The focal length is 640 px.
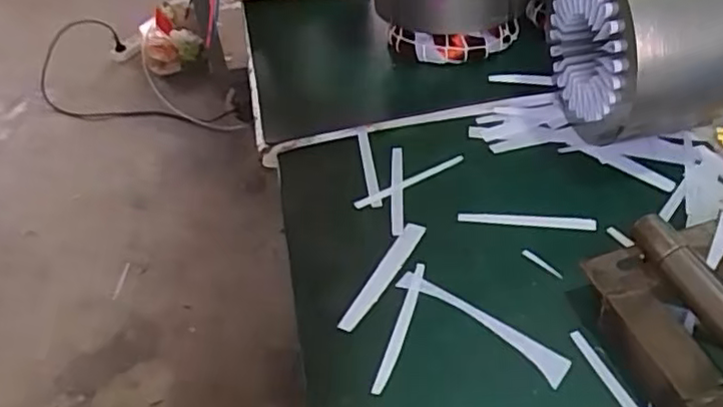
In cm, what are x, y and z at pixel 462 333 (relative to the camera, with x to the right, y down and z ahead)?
(6.2, 7.9, 39.1)

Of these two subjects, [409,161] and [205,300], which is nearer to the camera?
[409,161]

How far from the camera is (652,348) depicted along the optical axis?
0.334 metres

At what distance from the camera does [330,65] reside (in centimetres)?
65.6

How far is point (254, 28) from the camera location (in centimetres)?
71.4

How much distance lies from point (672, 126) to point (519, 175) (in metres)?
0.125

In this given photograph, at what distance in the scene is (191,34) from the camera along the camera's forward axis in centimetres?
226.4

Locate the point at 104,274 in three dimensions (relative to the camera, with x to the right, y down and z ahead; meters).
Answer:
(-0.599, 0.164, 1.626)

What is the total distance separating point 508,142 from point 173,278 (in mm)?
1219

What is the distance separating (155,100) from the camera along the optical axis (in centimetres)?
221.8

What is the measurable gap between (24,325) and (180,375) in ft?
1.312

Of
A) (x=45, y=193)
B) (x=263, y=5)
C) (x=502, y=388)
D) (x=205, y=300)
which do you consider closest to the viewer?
(x=502, y=388)

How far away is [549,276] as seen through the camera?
0.413 meters

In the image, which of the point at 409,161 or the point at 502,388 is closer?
the point at 502,388

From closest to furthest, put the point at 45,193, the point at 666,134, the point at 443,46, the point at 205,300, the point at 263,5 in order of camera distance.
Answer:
the point at 666,134, the point at 443,46, the point at 263,5, the point at 205,300, the point at 45,193

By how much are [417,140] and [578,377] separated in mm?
248

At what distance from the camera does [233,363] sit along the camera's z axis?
138.0 cm

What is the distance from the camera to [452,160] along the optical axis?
512mm

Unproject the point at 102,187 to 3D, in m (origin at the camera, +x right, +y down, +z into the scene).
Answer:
(-0.701, -0.047, 1.873)

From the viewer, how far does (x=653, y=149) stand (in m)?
0.494

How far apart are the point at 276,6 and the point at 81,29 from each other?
2098 mm

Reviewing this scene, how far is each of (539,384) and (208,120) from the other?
1796mm

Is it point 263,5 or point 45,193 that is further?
point 45,193
